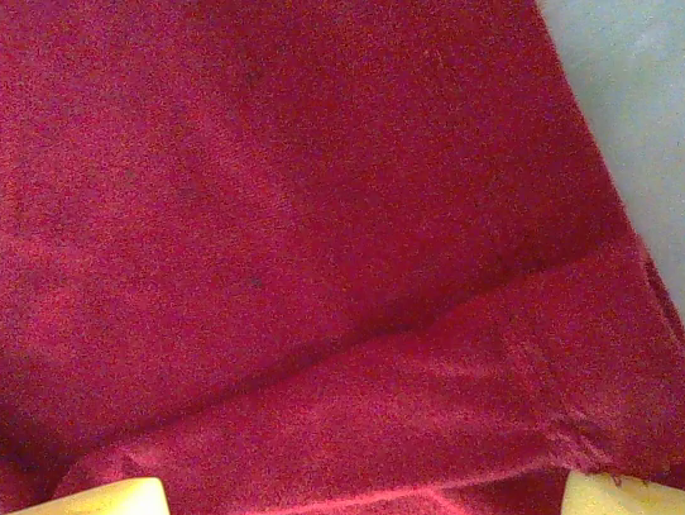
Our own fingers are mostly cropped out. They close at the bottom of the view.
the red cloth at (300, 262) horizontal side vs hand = left
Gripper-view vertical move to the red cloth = up
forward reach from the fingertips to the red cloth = 4.8cm
